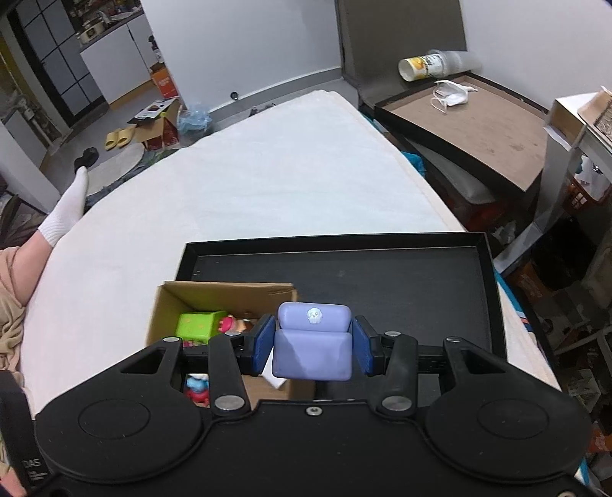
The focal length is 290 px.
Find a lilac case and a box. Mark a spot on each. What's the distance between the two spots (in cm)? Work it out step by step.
Lilac case: pixel (313, 353), depth ≈ 12.6 cm
Box: pixel (214, 302), depth ≈ 30.5 cm
Difference in the image plane ≈ 11.2 cm
Depth difference = 30.5 − 12.6 = 17.9 cm
Total distance = √(difference in the image plane² + depth difference²) = √(11.2² + 17.9²) = 21.1 cm
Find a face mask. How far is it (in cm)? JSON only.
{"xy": [451, 97], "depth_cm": 55.1}
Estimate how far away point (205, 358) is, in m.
0.088
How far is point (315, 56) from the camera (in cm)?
135.4
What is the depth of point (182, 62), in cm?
108.4
